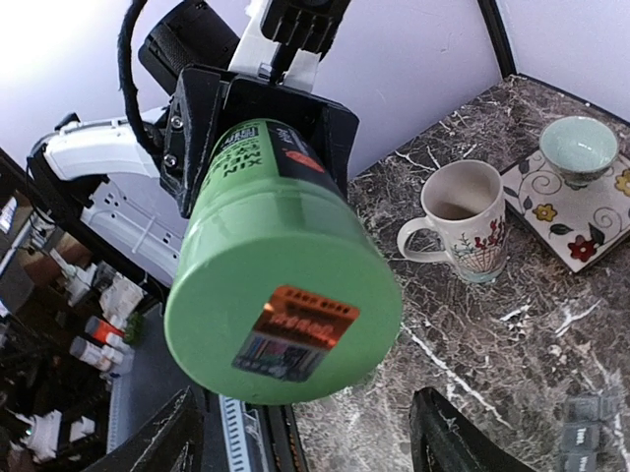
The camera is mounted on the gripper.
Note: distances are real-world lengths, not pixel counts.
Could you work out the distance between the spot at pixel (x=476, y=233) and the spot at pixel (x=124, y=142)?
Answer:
36.7 cm
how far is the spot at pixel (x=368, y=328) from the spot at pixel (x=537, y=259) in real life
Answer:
41.2 cm
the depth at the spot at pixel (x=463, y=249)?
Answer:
34.4 cm
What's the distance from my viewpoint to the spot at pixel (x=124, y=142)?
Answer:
29.2 cm
